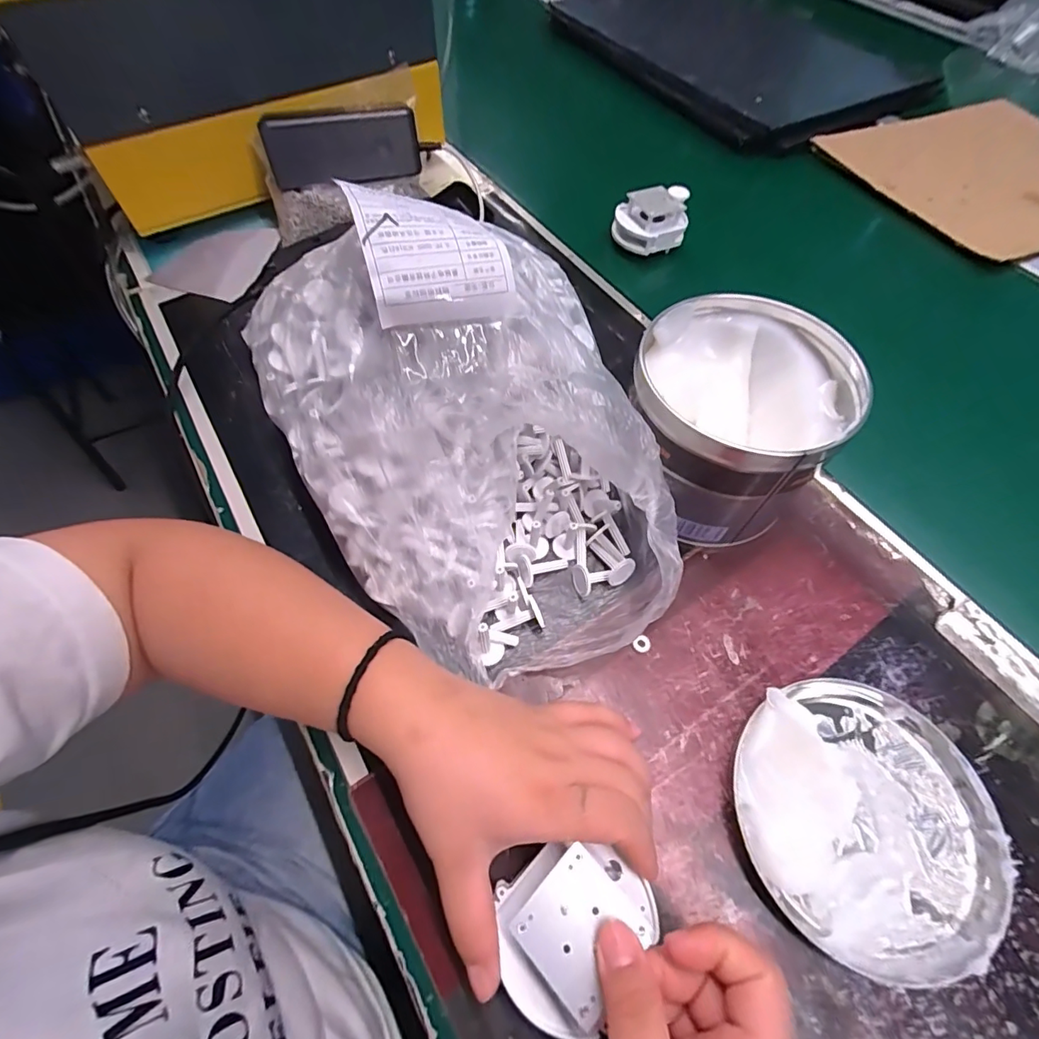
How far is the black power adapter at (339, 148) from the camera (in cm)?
44.2
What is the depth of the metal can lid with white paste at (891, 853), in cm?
25.0
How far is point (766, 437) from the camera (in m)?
0.28
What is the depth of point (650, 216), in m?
0.47
